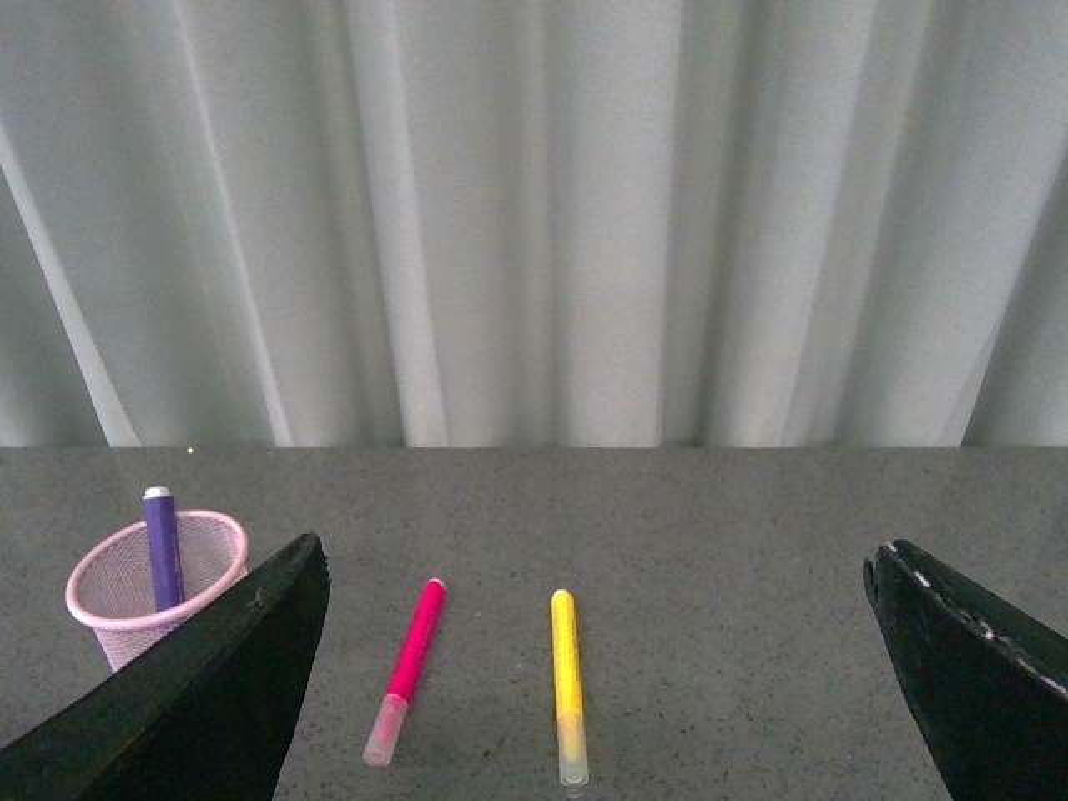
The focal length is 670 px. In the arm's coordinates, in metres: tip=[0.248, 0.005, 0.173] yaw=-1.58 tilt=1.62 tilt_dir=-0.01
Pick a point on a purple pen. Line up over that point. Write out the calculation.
Purple pen: at (161, 521)
Spot straight below the gripper: below the picture
Error right in the picture: about -0.225 m
Error up in the picture: about 0.222 m
Picture right, in the arm's axes = (cos(yaw), sin(yaw)) = (cos(-1.58), sin(-1.58)) = (-0.009, -1.000)
Picture up, in the arm's axes = (-sin(yaw), cos(yaw)) = (1.000, -0.009)
Move = error right * picture right + error up * picture up = -0.225 * (-0.009, -1.000) + 0.222 * (1.000, -0.009) = (0.224, 0.223) m
Target = tip + move = (0.248, 0.005) + (0.224, 0.223) = (0.472, 0.228) m
Distance to move = sqrt(0.224^2 + 0.223^2) = 0.316 m
Lined up to begin with (within 0.02 m)? 0.316 >= 0.02, so no
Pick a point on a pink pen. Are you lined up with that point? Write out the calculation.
Pink pen: at (418, 643)
Spot straight below the gripper: below the picture
Error right in the picture: about -0.091 m
Error up in the picture: about 0.229 m
Picture right, in the arm's axes = (cos(yaw), sin(yaw)) = (cos(-1.58), sin(-1.58)) = (-0.009, -1.000)
Picture up, in the arm's axes = (-sin(yaw), cos(yaw)) = (1.000, -0.009)
Move = error right * picture right + error up * picture up = -0.091 * (-0.009, -1.000) + 0.229 * (1.000, -0.009) = (0.230, 0.089) m
Target = tip + move = (0.248, 0.005) + (0.230, 0.089) = (0.478, 0.094) m
Distance to move = sqrt(0.230^2 + 0.089^2) = 0.247 m
Lined up (within 0.02 m)? 0.247 >= 0.02, so no
